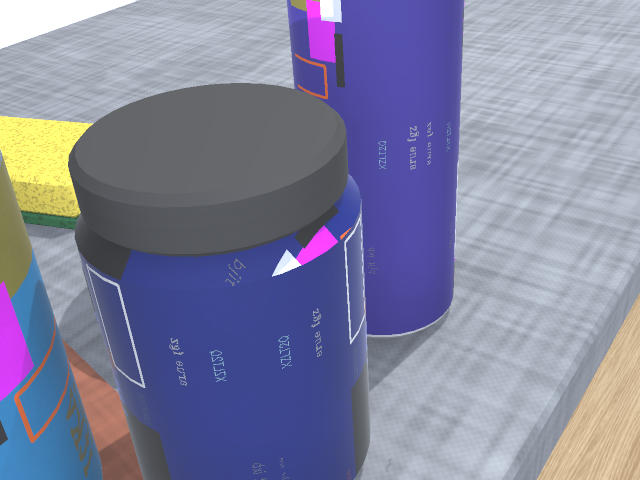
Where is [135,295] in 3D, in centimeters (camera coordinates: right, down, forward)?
(-3.9, 1.2, 15.9)

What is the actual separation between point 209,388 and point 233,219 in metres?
0.043

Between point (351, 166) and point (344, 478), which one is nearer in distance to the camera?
point (344, 478)

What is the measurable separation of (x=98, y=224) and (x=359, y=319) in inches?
2.66

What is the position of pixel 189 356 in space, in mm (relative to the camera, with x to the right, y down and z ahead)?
(-29, 25, 164)

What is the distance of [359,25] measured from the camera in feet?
0.674

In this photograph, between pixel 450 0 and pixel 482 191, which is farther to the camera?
pixel 482 191

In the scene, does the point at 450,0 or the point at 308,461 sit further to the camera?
the point at 450,0

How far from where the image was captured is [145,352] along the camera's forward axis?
0.553 ft

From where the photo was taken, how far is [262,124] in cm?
17.3

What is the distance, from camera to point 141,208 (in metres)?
0.149

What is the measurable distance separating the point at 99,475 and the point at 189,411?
0.187 feet

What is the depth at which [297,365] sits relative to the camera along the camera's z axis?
6.76 inches

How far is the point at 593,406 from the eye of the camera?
1.360 metres

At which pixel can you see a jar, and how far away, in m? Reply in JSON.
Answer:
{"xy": [229, 281], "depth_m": 0.155}

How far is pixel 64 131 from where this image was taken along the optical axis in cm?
38.3

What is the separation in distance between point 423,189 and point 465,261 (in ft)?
0.262

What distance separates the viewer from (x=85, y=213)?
0.163 metres
